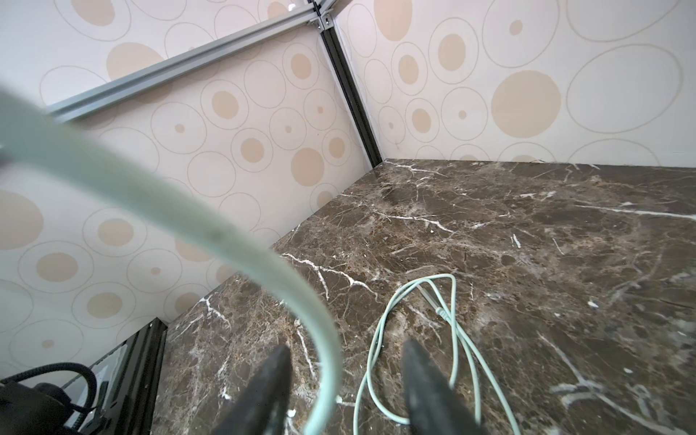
1. Of the spot at pixel (313, 69) and the spot at pixel (383, 283), which is a longer way from the camera?
spot at pixel (313, 69)
2. Depth to the spot at pixel (366, 264), please. Give it in cm.
41.7
3. What's the spatial distance between the spot at pixel (336, 70) and the spot at pixel (383, 283) in cm?
59.3
4. Can you tell how far the spot at pixel (235, 352) is from the camera in cm?
38.4
5. Which is farther from the spot the photo was taken from, the spot at pixel (120, 88) or the spot at pixel (336, 70)?
spot at pixel (336, 70)
6. What depth would a depth sensor at the camera report for the spot at pixel (321, 248) in cm?
52.2
7. Between the spot at pixel (313, 69) and the spot at pixel (120, 88), how far is it in cm?
43.1
